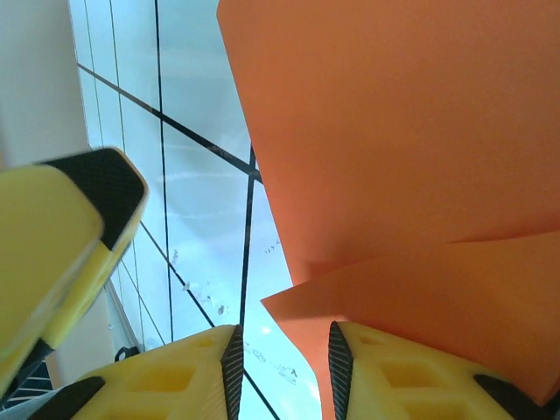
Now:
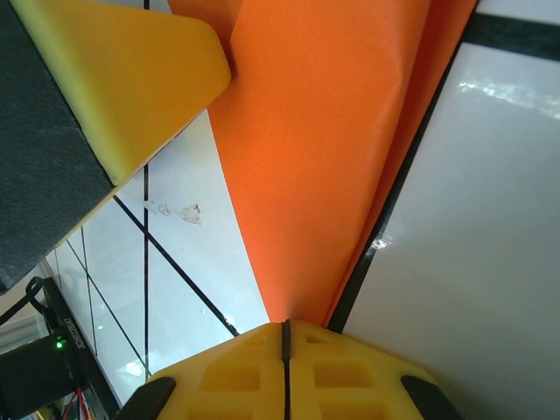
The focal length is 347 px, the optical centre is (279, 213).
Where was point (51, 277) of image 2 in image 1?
[135, 346]
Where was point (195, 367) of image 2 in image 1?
on the gripper
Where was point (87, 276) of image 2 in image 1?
hidden
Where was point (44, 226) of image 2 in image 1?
out of view
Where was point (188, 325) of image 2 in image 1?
out of view
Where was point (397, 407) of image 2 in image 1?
on the gripper
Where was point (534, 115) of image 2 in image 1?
out of view
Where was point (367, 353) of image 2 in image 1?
on the gripper
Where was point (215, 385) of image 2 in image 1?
on the gripper
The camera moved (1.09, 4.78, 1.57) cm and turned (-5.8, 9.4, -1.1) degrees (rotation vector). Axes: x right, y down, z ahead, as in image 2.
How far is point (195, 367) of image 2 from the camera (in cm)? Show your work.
Same point in image 1: it moves with the camera, so can't triangulate
Depth by eye ~ 6.7 cm
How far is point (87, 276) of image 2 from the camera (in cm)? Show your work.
Same point in image 1: hidden, so can't triangulate
Depth by eye ~ 26.7 cm
